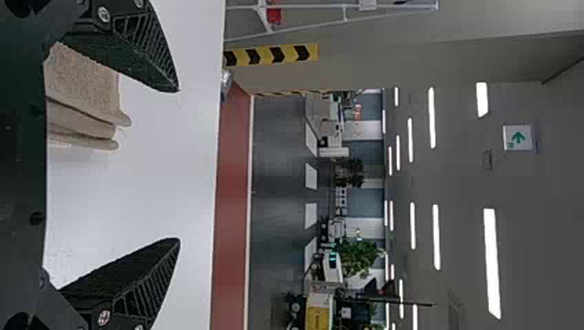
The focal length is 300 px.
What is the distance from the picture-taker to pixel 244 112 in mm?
3189

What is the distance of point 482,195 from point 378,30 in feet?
9.394

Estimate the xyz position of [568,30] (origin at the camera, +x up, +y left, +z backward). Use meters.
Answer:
(0.827, -1.687, -1.849)

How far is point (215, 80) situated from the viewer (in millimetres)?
544

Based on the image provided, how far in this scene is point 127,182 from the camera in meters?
0.337

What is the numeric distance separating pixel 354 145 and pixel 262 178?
9.269 meters

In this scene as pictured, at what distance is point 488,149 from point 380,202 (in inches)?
341.25

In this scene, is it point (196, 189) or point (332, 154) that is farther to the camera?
point (332, 154)

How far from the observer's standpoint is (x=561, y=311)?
2.392 m

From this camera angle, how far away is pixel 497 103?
3.390 meters

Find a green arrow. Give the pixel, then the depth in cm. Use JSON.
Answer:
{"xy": [517, 138], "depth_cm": 267.4}

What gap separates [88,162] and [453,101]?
5.525 m

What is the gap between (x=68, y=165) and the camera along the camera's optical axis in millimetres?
271

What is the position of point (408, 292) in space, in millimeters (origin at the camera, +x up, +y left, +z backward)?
(-3832, -3330, -8851)

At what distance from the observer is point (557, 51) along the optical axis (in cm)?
207.0

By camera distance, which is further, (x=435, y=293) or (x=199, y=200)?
(x=435, y=293)

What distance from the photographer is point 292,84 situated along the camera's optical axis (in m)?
2.747

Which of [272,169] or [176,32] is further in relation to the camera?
[272,169]
